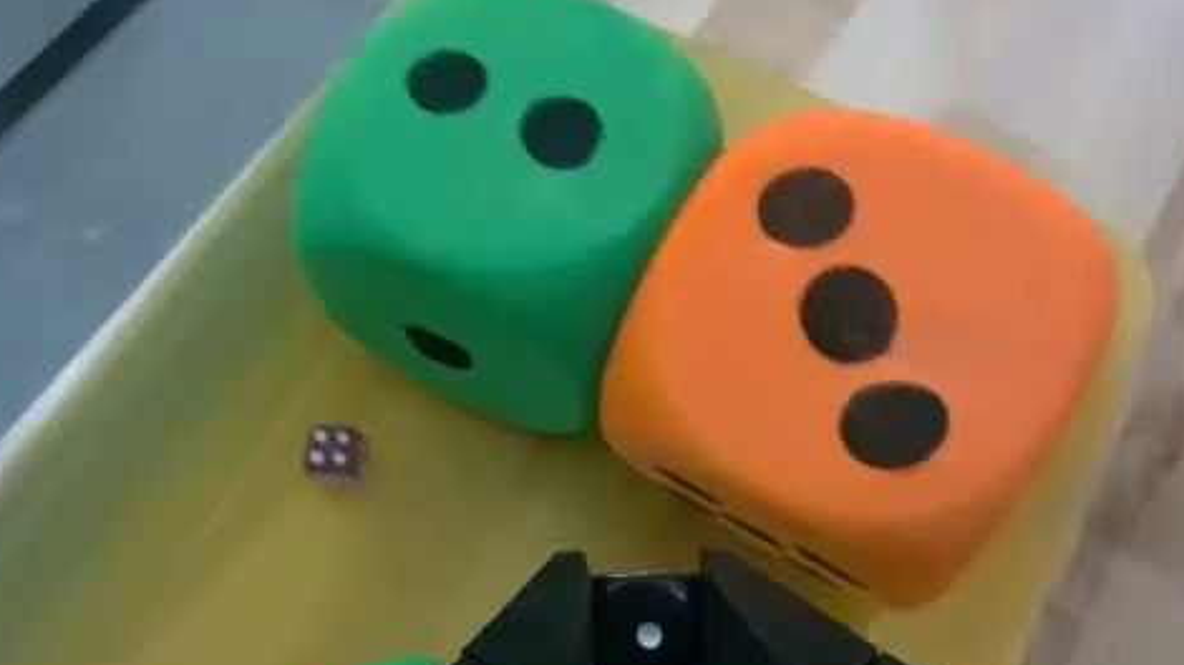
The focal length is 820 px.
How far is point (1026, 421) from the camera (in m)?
0.14
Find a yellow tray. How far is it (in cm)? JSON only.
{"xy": [144, 593], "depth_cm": 22.0}
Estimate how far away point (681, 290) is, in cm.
15.8
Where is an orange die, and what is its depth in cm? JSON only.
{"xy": [872, 316], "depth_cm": 14.8}
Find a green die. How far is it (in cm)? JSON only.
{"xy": [512, 142], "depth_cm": 17.0}
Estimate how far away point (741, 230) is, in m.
0.16
